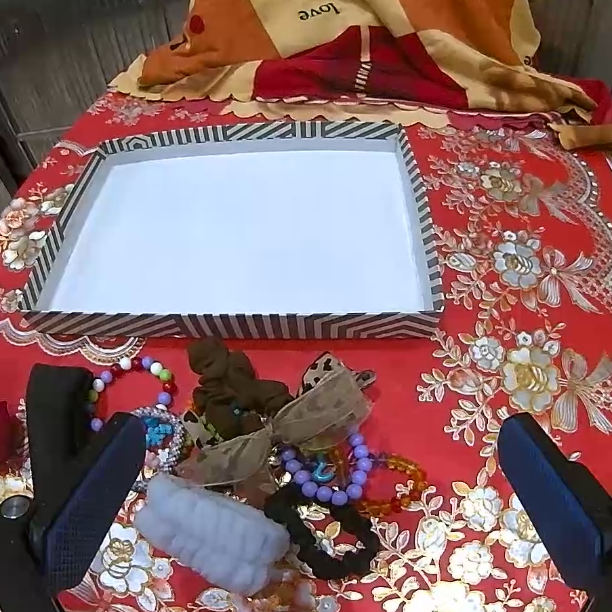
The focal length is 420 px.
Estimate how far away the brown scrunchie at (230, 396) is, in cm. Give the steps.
Real size ≈ 4.6 cm
Opposite edges: (197, 410), (251, 362)
Size in the image = sqrt((251 - 197)^2 + (410 - 362)^2) = 72 px
Distance = focal length * real size / size in the image = 420 * 4.6 / 72 = 26.8 cm
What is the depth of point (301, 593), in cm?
20.0
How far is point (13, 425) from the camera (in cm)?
25.5
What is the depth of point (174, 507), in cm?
19.7
